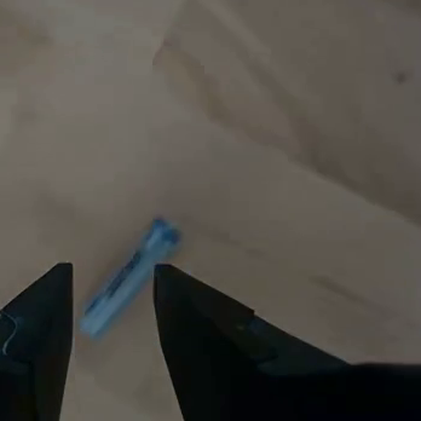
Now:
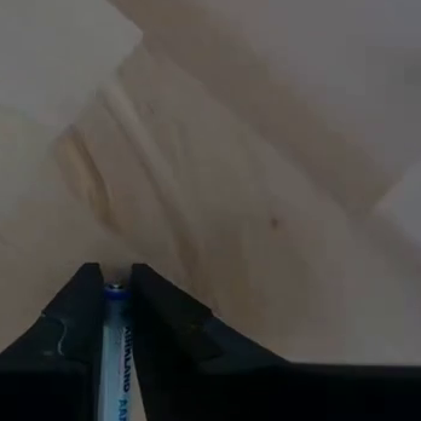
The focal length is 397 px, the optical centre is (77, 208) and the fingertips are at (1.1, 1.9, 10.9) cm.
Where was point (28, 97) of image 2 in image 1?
[124, 23]
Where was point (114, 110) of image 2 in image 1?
[206, 14]
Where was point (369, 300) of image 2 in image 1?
out of view
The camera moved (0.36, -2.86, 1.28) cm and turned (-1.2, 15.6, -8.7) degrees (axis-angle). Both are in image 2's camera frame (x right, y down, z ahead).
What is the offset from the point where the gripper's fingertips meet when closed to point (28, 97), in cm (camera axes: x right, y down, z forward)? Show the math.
Match in image 1: (124, 23)
Lens distortion: small
Without the rotation = (124, 23) rotated by (1.2, -15.6, 8.7) degrees = (44, 15)
Parallax in y = 15 − 97 = -82 px
Pixels from centre = 15 − 208 = -193 px
Depth = (focal length × move down − pixels from centre × move ahead) / parallax = (397 × (-2.86) − (-193) × 1.28) / (-82) = (-1135.42 − (-247.04)) / (-82) = -888.38 / (-82) = 10.8 cm
Right of the camera = (x − centre x) × depth / focal length = (28 − 77) × 10.8 / 397 = -1.3 cm
Down from the camera = (y − centre y) × depth / focal length = (97 − 208) × 10.8 / 397 = -3.0 cm
Offset = (right, down, depth) − fingertips = (-1.3, -3.0, 10.8) − (1.1, 1.9, 10.9) = (-2.4, -4.9, -0.1) cm
Between the fingers? no
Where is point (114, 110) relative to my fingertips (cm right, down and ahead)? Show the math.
Match in image 1: (206, 14)
Lens distortion: small
Without the rotation = (206, 14) rotated by (1.2, -15.6, 8.7) degrees = (121, 28)
Parallax in y = 28 − 110 = -82 px
Pixels from centre = 28 − 208 = -180 px
Depth = (focal length × move down − pixels from centre × move ahead) / parallax = (397 × (-2.86) − (-180) × 1.28) / (-82) = (-1135.42 − (-230.4)) / (-82) = -905.02 / (-82) = 11.0 cm
Right of the camera = (x − centre x) × depth / focal length = (114 − 77) × 11.0 / 397 = 1.0 cm
Down from the camera = (y − centre y) × depth / focal length = (110 − 208) × 11.0 / 397 = -2.7 cm
Offset = (right, down, depth) − fingertips = (1.0, -2.7, 11.0) − (1.1, 1.9, 10.9) = (-0.1, -4.6, 0.1) cm
Between the fingers? no
